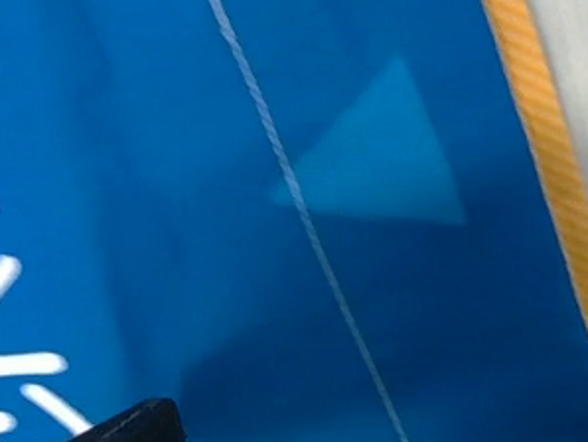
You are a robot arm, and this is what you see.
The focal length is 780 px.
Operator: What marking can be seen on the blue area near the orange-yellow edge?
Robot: There is a lighter blue triangle on it.
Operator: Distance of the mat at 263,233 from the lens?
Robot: 14.8 cm
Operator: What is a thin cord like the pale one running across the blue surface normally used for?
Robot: Tying or hanging things
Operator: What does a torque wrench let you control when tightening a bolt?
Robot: How much torque is applied
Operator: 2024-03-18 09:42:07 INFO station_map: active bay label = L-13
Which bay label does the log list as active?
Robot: The active bay label is L-13.
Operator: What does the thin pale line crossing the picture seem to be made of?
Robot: Twisted fibre, like string
